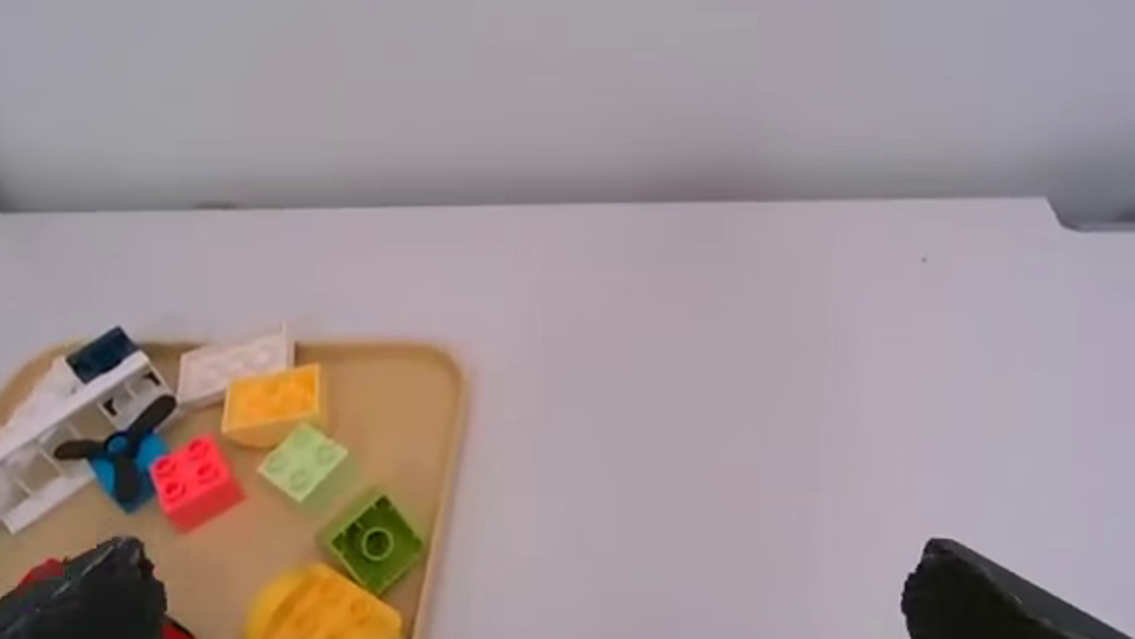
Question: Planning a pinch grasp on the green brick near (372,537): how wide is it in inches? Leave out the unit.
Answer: 1.4

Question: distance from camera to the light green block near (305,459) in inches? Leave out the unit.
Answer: 14.1

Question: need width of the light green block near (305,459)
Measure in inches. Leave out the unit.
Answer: 1.2

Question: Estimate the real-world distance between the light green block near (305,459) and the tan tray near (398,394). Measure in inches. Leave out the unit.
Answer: 2.5

